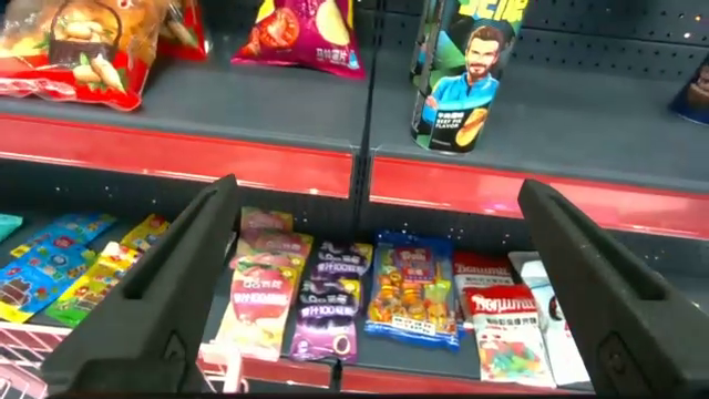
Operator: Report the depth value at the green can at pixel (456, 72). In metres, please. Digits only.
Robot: 0.282
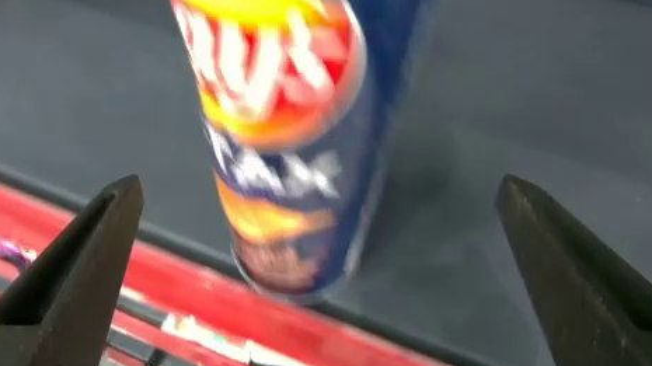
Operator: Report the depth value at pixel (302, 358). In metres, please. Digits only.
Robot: 0.228
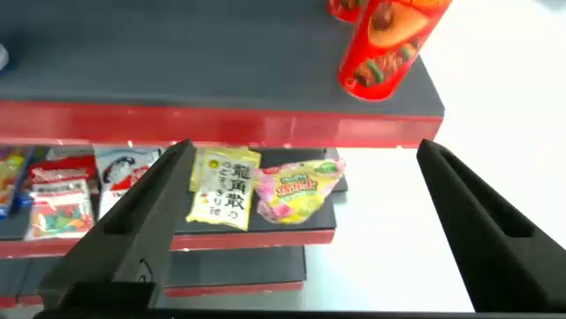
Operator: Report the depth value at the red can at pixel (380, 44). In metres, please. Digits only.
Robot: 0.260
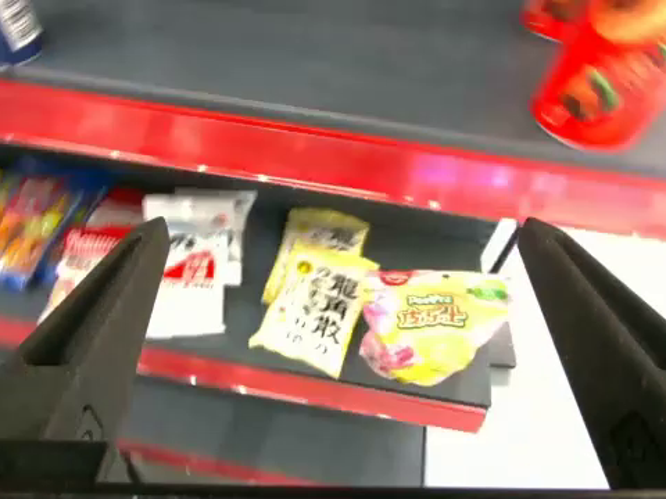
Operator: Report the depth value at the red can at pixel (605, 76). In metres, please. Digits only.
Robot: 0.258
